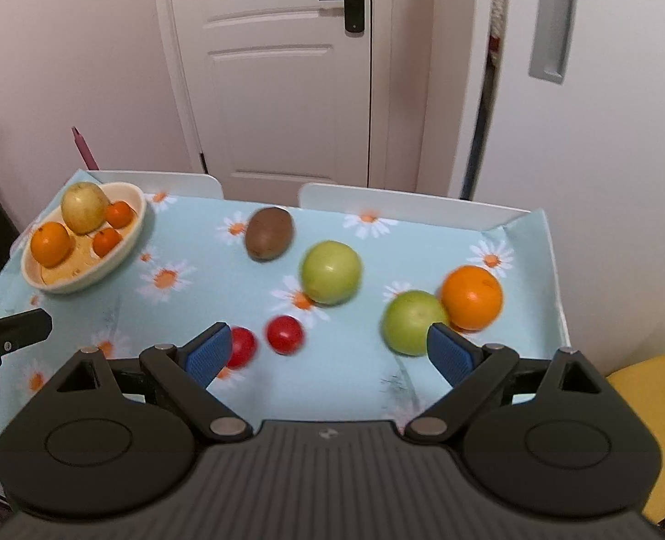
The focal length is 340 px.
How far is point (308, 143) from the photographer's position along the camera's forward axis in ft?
4.236

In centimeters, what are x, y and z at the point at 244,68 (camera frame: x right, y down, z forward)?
(-33.0, -75.1, 109.1)

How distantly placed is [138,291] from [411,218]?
31.5 centimetres

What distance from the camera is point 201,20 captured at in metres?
0.954

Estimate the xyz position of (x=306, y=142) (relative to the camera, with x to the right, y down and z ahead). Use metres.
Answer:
(-0.102, -0.505, 1.292)

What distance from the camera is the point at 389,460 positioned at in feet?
0.166

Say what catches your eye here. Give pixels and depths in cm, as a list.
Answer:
- kiwi (270, 240): 33.9 cm

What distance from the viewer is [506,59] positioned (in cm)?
28.5

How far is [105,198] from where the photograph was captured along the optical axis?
390 mm

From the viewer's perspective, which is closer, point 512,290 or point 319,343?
point 319,343

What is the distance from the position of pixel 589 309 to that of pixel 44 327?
0.871 metres

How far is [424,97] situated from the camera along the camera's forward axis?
1.050m

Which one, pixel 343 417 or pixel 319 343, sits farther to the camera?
pixel 319 343

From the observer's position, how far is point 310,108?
3.858ft

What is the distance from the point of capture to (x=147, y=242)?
0.379 metres

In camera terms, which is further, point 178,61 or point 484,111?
point 178,61

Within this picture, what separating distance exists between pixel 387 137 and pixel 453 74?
806mm

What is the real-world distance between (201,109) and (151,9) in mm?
505
